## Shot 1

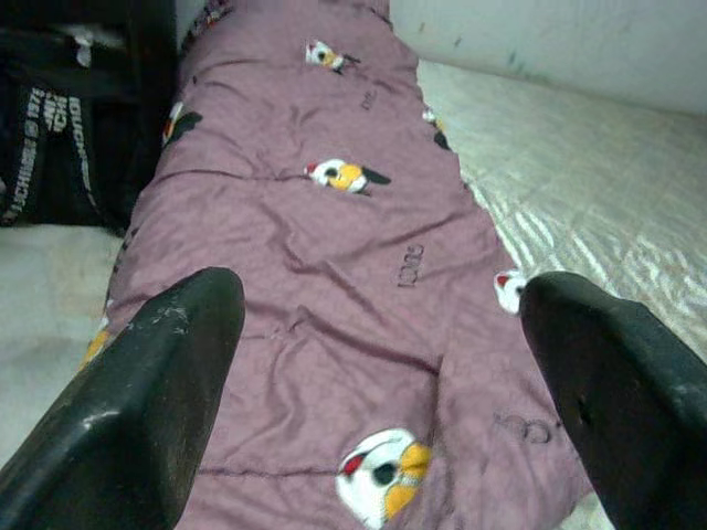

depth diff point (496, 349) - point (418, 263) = -3.3in
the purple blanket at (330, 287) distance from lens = 20.4in
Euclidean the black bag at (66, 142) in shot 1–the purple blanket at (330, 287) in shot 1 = 30.1in
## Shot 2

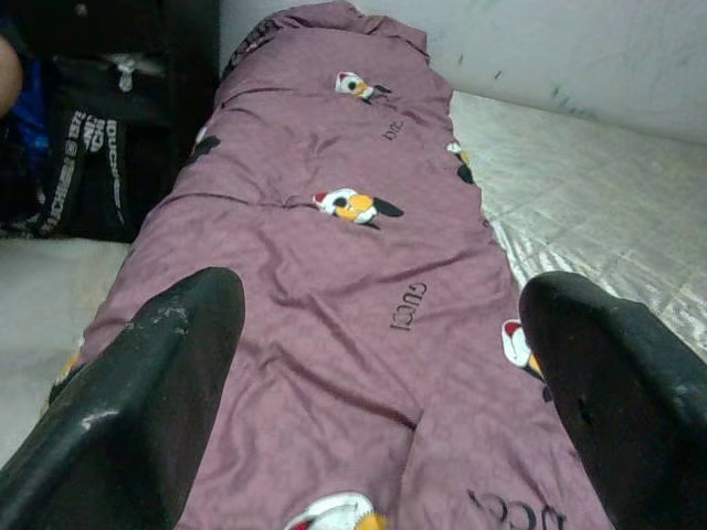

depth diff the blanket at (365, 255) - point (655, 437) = 21.0in
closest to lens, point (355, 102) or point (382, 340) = point (382, 340)
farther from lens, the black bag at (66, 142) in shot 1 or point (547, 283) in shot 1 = the black bag at (66, 142) in shot 1
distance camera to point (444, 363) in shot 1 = 17.5in
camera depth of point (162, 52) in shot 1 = 42.7in
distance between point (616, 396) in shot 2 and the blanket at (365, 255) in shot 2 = 20.7in
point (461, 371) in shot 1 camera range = 17.1in
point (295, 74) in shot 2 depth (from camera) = 38.7in
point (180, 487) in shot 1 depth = 2.8in
